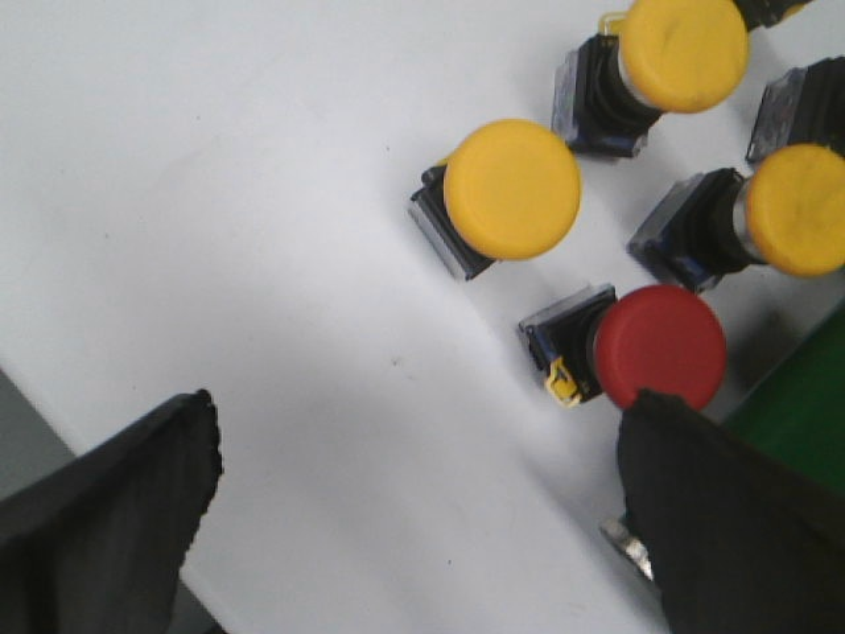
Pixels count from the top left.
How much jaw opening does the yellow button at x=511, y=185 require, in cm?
3.8
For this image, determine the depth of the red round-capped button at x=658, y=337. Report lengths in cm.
18.1
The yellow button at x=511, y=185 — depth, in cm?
17.5
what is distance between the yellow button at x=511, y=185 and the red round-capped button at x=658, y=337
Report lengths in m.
0.059
